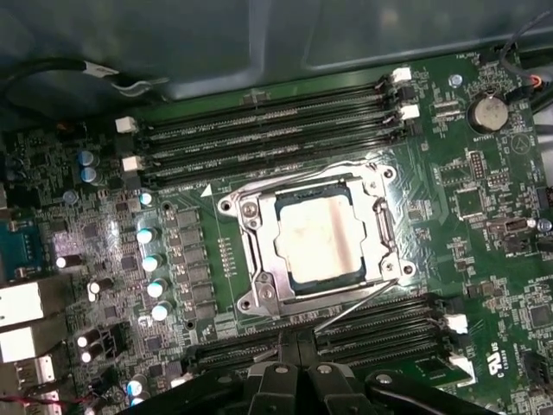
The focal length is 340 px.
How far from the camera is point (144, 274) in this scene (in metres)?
0.190

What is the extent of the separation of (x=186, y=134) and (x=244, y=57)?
0.172ft

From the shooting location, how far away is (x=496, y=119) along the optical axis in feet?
0.651

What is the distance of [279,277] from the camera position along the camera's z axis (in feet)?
0.617

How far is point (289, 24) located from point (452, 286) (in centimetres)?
16.7

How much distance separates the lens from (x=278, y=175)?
0.638 feet

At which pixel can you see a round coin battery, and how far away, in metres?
[487, 113], 0.198 metres

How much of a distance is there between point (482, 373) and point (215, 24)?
0.767 ft

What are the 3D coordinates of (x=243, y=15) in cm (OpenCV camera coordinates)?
(-1.3, -7.7, 13.3)

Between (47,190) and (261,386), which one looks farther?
(47,190)

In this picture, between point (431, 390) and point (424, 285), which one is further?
point (424, 285)

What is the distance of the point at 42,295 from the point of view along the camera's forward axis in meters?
0.161

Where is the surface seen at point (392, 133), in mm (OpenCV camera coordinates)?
(66, -44, 192)

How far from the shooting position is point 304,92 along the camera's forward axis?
198mm

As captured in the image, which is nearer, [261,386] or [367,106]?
[261,386]

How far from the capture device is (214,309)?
7.33 inches

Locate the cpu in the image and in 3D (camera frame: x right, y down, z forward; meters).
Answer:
(320, 241), at (0.025, 0.016, 0.189)

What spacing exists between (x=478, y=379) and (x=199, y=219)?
188 millimetres

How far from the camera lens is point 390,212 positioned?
0.199 meters
